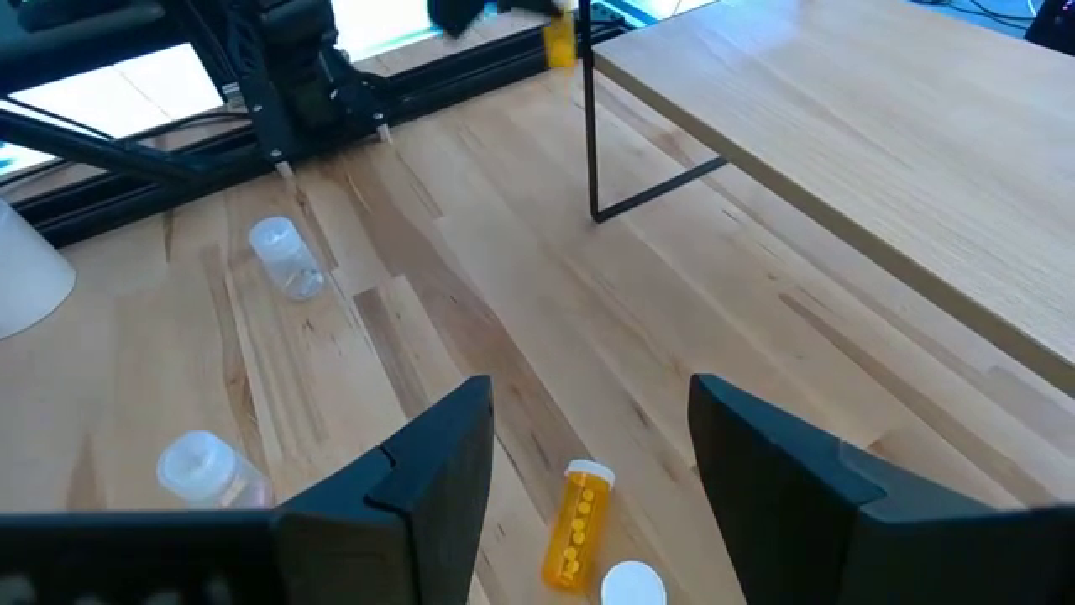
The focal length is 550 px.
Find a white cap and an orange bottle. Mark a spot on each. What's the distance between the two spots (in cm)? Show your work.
White cap: at (199, 461), depth ~ 27.9 cm
Orange bottle: at (592, 478), depth ~ 29.6 cm
Gap across the image ~ 20.5 cm
Depth gap = 29.6 - 27.9 = 1.7 cm
Distance = sqrt(gap across the image**2 + depth gap**2) = sqrt(20.5**2 + 1.7**2) = 20.6 cm
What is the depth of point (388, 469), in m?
0.067
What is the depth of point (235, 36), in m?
0.484
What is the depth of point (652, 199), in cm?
47.8
